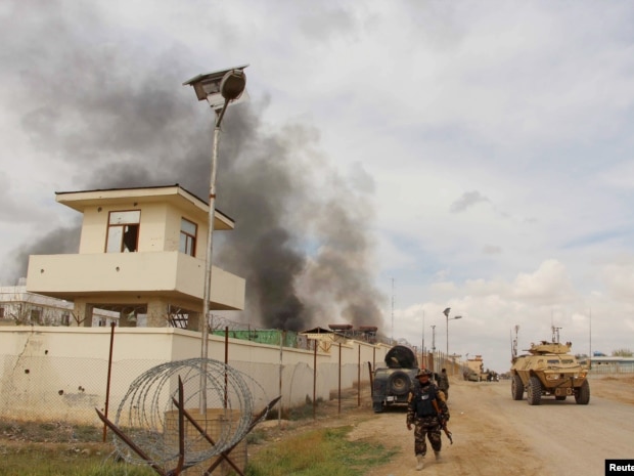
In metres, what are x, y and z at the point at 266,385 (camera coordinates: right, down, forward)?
(-1.59, 4.62, 19.07)

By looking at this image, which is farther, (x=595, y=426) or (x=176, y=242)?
(x=176, y=242)

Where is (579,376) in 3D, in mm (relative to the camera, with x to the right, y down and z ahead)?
(9853, 5187, 22763)

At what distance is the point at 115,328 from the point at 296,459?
21.7ft

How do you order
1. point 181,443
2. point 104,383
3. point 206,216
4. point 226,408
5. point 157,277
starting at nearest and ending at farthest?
point 181,443
point 226,408
point 104,383
point 157,277
point 206,216

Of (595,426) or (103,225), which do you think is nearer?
(595,426)

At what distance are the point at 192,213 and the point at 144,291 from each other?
13.2ft

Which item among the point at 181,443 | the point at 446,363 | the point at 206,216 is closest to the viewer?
the point at 181,443

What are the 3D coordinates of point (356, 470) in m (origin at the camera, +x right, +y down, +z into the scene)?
(0.67, 3.97, 10.39)

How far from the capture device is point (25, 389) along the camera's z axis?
621 inches

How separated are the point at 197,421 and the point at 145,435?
726 mm

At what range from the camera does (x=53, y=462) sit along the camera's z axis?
32.4ft

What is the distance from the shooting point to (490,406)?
22.9 meters

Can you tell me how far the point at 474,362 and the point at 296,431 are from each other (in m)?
63.9

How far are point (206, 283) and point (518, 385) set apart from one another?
65.6ft

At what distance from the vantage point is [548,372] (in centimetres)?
2260

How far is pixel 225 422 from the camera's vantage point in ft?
28.4

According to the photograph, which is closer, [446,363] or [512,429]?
[512,429]

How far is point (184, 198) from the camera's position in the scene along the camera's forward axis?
21.6 meters

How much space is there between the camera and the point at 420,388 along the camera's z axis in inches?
430

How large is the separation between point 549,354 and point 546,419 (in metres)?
6.78

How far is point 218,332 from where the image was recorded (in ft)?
74.9

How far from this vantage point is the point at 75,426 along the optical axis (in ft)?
48.8
